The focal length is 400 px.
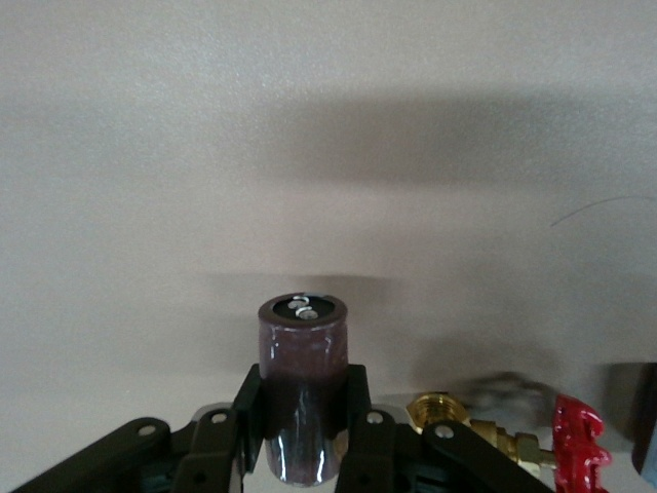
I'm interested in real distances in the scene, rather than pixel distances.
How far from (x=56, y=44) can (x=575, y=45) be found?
190mm

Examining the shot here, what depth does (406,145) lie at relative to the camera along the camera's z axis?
0.152m

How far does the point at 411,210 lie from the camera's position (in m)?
0.159

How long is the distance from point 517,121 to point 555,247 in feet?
0.171

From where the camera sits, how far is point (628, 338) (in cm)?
16.7

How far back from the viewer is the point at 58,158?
16.5 cm

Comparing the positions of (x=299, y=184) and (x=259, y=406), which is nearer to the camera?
(x=259, y=406)

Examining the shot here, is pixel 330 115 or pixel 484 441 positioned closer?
pixel 484 441

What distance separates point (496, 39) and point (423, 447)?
0.444ft

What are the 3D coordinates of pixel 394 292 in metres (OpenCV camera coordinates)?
(0.027, 0.018, 0.170)

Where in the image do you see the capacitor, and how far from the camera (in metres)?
[302, 359], 0.127 metres

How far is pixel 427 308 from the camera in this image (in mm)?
171

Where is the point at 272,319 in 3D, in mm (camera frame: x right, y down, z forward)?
(-19, 23, 130)

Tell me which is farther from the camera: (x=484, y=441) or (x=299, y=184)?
(x=299, y=184)

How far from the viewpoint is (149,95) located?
0.505ft

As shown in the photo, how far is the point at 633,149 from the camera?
0.145 metres

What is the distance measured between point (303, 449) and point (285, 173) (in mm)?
101

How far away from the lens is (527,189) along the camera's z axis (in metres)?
0.153
